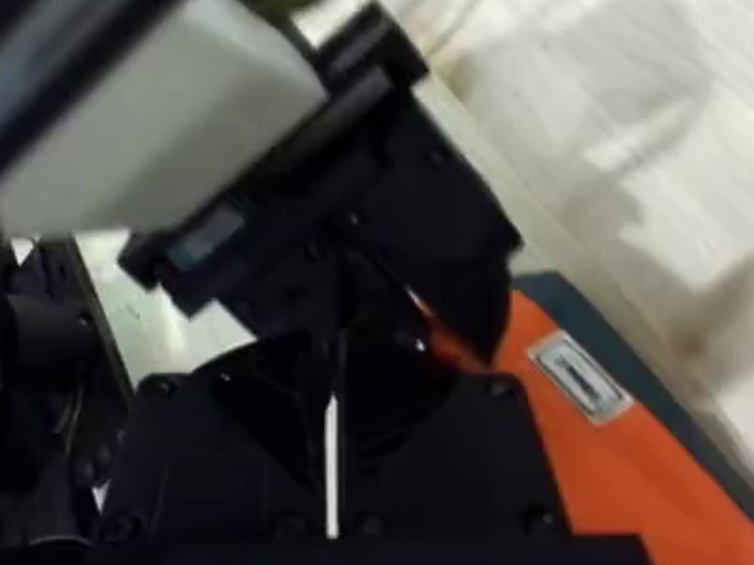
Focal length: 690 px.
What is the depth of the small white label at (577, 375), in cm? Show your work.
True size ≈ 3.8 cm
Opposite edges: (543, 341), (617, 415)
Size in the image = √((617 - 543)² + (415 - 341)²) = 105 px
Depth = focal length × true size / size in the image = 690 × 3.8 / 105 = 25.0 cm
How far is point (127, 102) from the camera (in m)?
0.12
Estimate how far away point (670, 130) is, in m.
0.30
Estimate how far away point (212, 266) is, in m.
0.20
